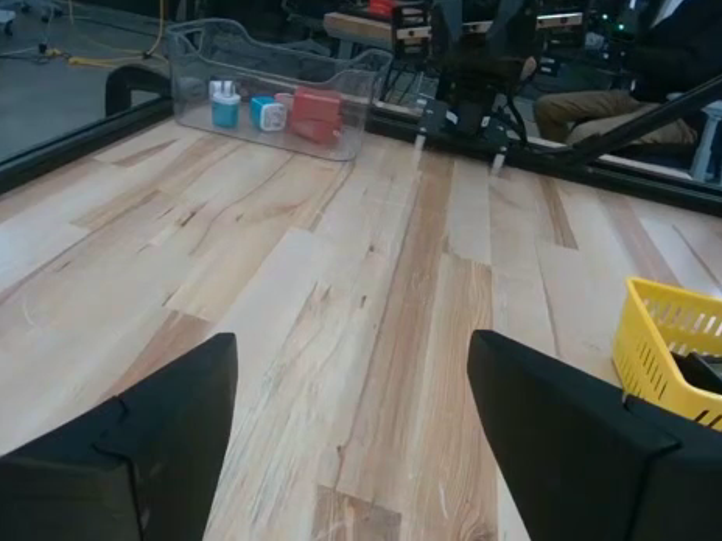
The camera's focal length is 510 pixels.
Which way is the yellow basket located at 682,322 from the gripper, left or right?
right
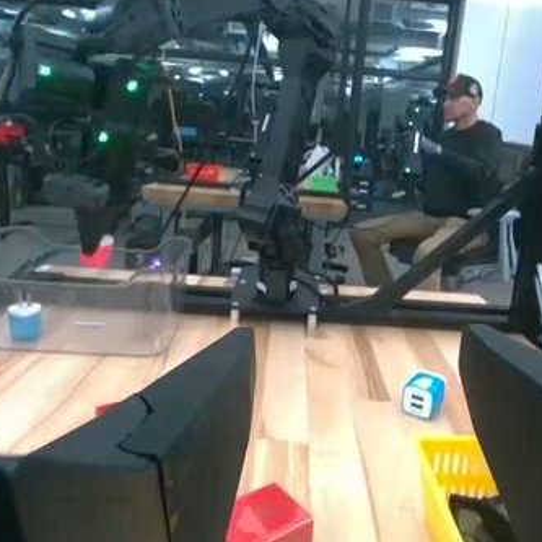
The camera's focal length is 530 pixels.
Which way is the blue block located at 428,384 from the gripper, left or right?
right
